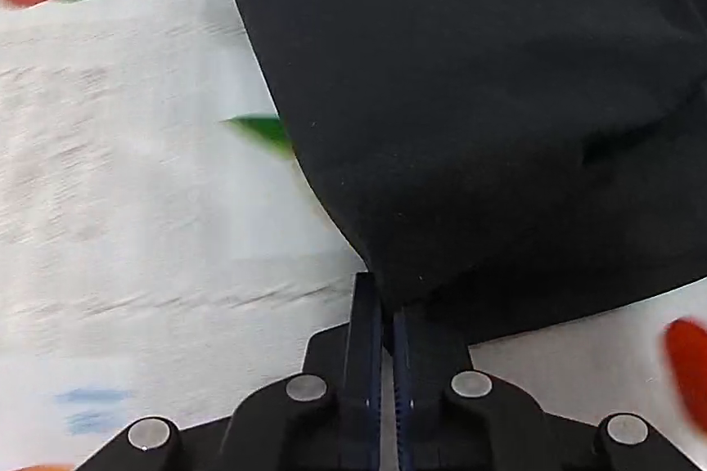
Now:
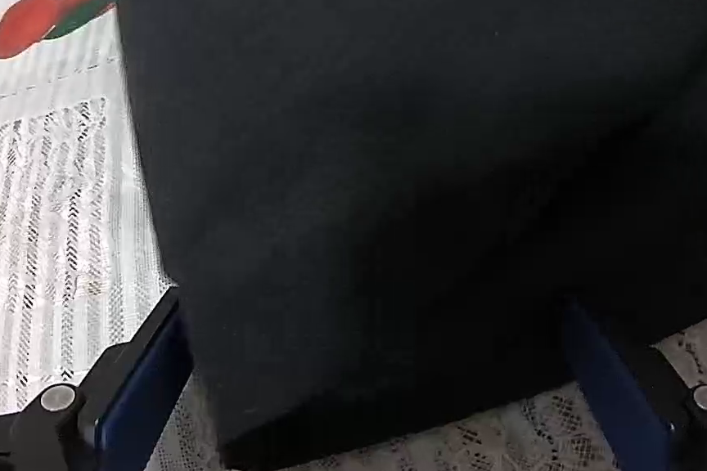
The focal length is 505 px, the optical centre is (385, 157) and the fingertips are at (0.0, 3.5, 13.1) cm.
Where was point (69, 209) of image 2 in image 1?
[71, 160]
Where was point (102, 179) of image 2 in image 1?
[111, 139]
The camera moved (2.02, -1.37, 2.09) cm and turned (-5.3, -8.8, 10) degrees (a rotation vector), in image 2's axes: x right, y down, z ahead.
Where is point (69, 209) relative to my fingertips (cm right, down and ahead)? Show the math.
Match in image 1: (71, 160)
Lens distortion: noticeable, but triangulation still works here
With the camera's turn undone = (71, 160) rotated by (5.3, 8.8, -10) degrees = (171, 159)
Shift in x = 171 − 69 = 102 px
Pixels from centre = 171 − 385 = -214 px
Depth = (focal length × move right − pixels from centre × move ahead) / shift = (505 × 2.02 − (-214) × 2.09) / 102 = (1020.1 − (-447.26)) / 102 = 1467.36 / 102 = 14.4 cm
Right of the camera ≈ -10.5 cm
Down from the camera ≈ 1.7 cm
Offset = (right, down, depth) − fingertips = (-10.5, 1.7, 14.4) − (0.0, 3.5, 13.1) = (-10.5, -1.8, 1.3) cm
Between the fingers? no
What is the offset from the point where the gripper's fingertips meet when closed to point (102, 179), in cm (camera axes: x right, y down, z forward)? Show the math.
Match in image 1: (111, 139)
Lens distortion: noticeable, but triangulation still works here
With the camera's turn undone = (111, 139) rotated by (5.3, 8.8, -10) degrees = (200, 133)
Shift in x = 200 − 102 = 98 px
Pixels from centre = 200 − 385 = -185 px
Depth = (focal length × move right − pixels from centre × move ahead) / shift = (505 × 2.02 − (-185) × 2.09) / 98 = (1020.1 − (-386.65)) / 98 = 1406.75 / 98 = 14.4 cm
Right of the camera ≈ -9.1 cm
Down from the camera ≈ 0.7 cm
Offset = (right, down, depth) − fingertips = (-9.1, 0.7, 14.4) − (0.0, 3.5, 13.1) = (-9.1, -2.8, 1.3) cm
Between the fingers? no
